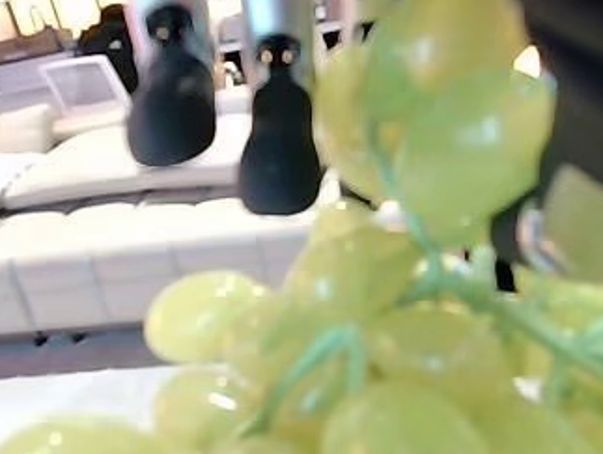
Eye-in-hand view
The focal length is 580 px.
(1) How much distance separates the camera from the spot at [381, 376]? Answer in a sentence.
Solution: The depth is 115 mm.
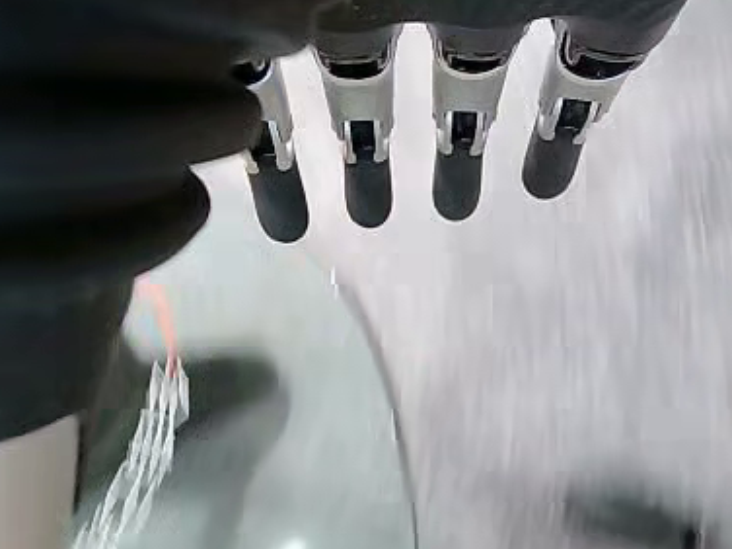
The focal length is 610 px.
(2) How much distance separates the camera from the spot at [497, 4]? Answer in a sentence.
Solution: The depth is 90 mm.
